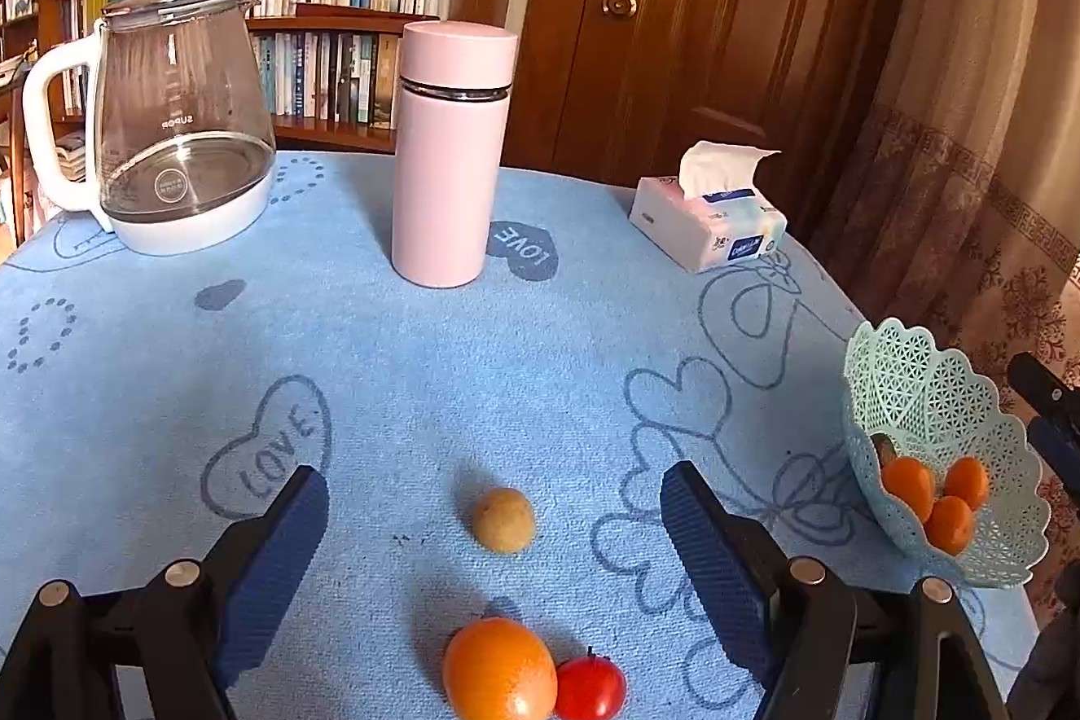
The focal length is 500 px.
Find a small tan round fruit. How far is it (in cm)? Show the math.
Position in the image: (503, 519)
Edges: (470, 521), (535, 521)
Span in the image = 535 - 470 = 65 px
True span: about 2.6 cm
Depth = focal length * true span / span in the image = 500 * 2.6 / 65 = 20.0 cm
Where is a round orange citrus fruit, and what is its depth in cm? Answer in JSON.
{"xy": [499, 678], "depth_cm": 12.8}
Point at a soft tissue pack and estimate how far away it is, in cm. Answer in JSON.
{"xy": [710, 221], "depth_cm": 36.9}
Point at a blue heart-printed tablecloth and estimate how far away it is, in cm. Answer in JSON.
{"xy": [91, 449], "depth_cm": 18.2}
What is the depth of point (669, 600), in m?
0.18
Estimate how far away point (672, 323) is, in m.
0.33
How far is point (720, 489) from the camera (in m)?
0.23
